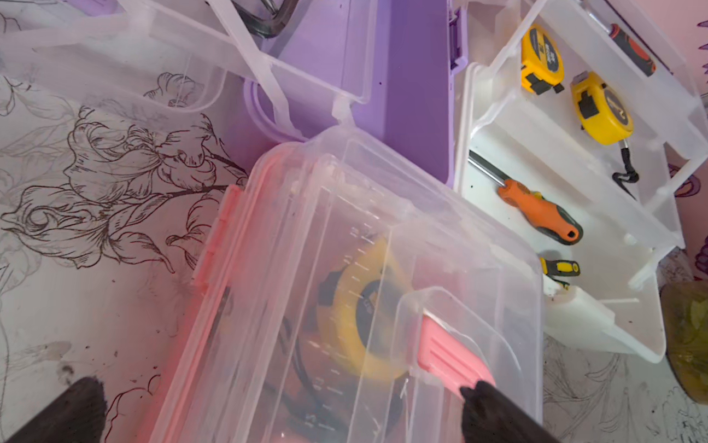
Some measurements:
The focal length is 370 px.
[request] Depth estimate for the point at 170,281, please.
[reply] 21.1cm
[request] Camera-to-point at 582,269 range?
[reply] 45.7cm
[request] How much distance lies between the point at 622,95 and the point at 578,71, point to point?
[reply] 4.5cm
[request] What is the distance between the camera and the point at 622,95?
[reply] 38.0cm
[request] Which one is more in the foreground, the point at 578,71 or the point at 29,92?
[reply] the point at 29,92
